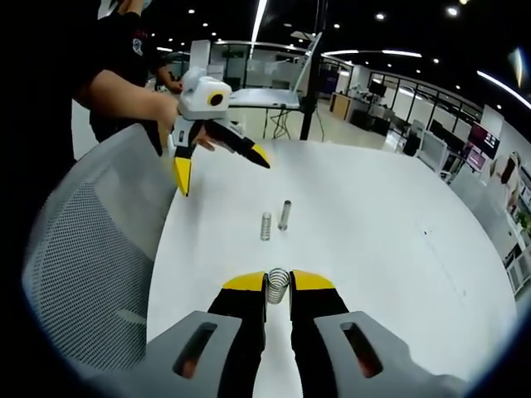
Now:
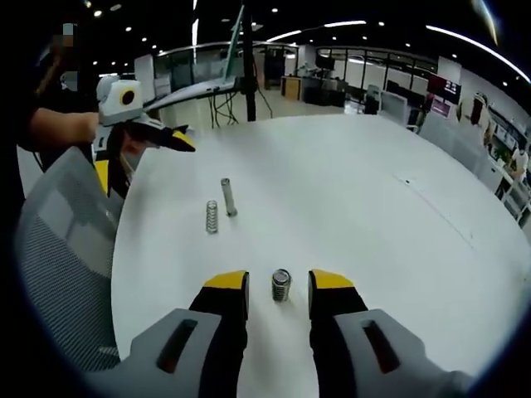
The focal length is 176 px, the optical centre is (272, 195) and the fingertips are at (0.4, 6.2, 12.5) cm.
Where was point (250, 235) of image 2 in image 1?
[295, 249]
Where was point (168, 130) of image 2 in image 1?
[248, 141]
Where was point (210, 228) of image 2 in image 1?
[263, 236]
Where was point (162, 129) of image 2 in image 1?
[242, 138]
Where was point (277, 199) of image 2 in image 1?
[320, 224]
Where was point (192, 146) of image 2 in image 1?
[267, 163]
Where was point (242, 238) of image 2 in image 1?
[288, 249]
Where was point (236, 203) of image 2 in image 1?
[287, 219]
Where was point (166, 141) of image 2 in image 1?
[243, 149]
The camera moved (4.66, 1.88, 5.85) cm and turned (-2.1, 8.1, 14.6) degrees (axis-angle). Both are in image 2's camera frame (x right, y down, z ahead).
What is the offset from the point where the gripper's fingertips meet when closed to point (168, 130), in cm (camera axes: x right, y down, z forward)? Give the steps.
Match in image 1: (248, 141)
Lens distortion: too large to triangulate
Depth by eye ≈ 23.2 cm
Right of the camera ≈ -16.7 cm
Down from the camera ≈ -10.4 cm
From the fingertips = (right, down, depth) - fingertips = (-16.7, -10.4, 23.2) - (0.4, 6.2, 12.5) = (-17.1, -16.6, 10.7) cm
Between the fingers? no
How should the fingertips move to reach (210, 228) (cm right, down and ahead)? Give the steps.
Match in image 1: (263, 236)
Lens distortion: too large to triangulate
Depth by eye ≈ 22.6 cm
Right of the camera ≈ -8.5 cm
Down from the camera ≈ 4.5 cm
From the fingertips = (right, down, depth) - fingertips = (-8.5, 4.5, 22.6) - (0.4, 6.2, 12.5) = (-8.9, -1.7, 10.1) cm
Between the fingers? no
